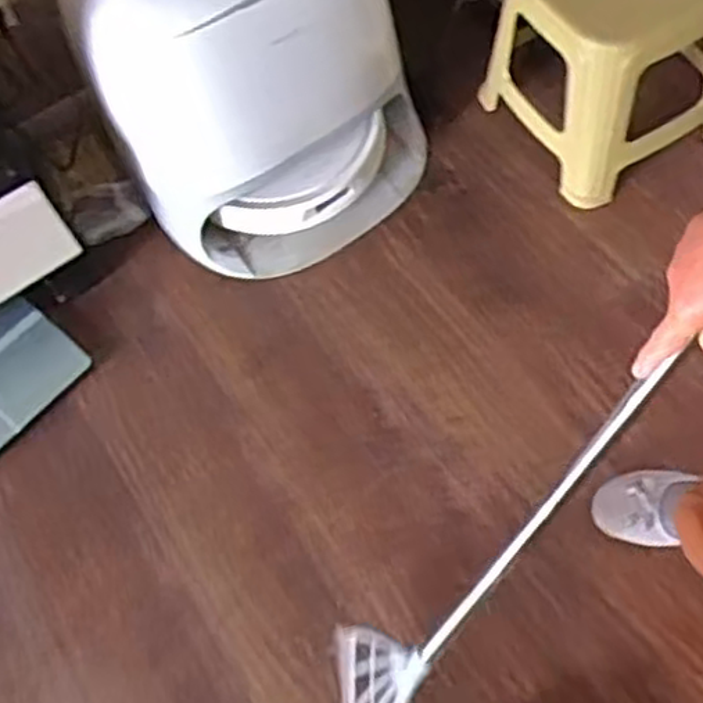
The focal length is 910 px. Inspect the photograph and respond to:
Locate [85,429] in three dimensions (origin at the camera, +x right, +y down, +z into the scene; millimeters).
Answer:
(-346, 95, 1264)

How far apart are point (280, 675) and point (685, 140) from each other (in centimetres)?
88.0

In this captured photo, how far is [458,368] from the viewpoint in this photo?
4.042 feet

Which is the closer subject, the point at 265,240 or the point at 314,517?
the point at 314,517

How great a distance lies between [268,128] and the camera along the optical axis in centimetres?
116.3

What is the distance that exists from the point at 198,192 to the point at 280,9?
286 mm

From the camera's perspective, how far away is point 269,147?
1188mm

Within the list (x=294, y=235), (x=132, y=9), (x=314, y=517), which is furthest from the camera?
(x=294, y=235)

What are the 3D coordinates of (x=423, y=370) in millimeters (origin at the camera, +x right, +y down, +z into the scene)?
(98, 23, 1238)

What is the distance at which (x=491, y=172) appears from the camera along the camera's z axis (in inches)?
52.71

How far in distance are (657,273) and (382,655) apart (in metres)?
0.62

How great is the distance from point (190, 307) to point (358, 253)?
25.0 centimetres

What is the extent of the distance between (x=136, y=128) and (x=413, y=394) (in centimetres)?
49.3

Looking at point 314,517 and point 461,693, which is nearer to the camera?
point 461,693

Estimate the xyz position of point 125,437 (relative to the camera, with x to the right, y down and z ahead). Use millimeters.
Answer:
(-290, 105, 1248)

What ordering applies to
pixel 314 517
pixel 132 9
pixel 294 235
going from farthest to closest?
pixel 294 235 > pixel 314 517 > pixel 132 9

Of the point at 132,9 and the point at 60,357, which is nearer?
the point at 132,9

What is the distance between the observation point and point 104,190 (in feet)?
4.29

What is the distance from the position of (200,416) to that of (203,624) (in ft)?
0.83

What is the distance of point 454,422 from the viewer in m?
1.20

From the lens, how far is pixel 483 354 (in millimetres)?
1235

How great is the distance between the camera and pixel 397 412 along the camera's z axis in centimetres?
122.2

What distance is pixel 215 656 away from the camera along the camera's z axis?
1.15m
